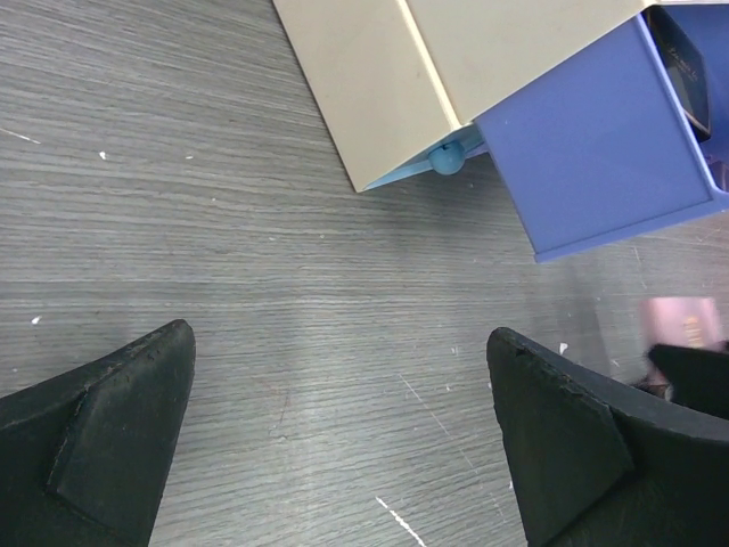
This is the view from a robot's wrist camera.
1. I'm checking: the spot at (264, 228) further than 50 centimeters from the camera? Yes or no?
No
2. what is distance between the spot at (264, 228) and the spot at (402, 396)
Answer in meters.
0.113
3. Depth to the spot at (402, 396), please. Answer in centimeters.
26.0
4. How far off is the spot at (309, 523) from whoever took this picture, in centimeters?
21.5
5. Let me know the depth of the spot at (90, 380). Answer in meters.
0.094
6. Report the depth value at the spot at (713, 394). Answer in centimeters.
26.6
